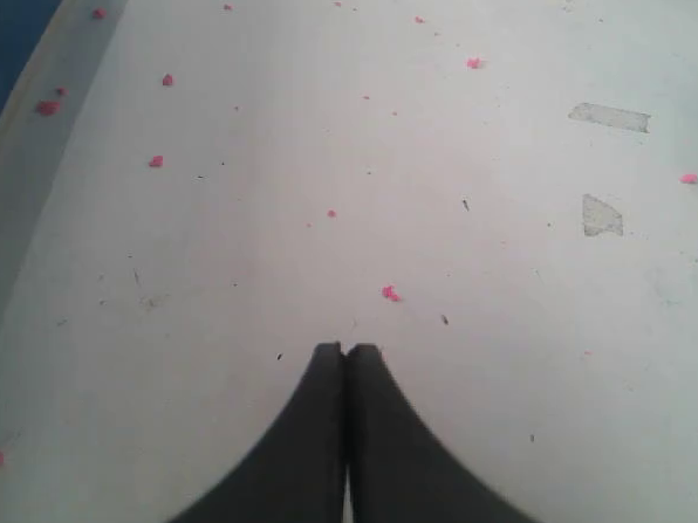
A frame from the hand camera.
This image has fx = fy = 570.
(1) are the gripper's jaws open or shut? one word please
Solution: shut
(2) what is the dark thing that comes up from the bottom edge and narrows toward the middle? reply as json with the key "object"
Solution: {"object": "gripper"}
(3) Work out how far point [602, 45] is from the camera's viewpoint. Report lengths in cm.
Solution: 42.1 centimetres
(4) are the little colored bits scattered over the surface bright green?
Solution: no, they're pinkish red
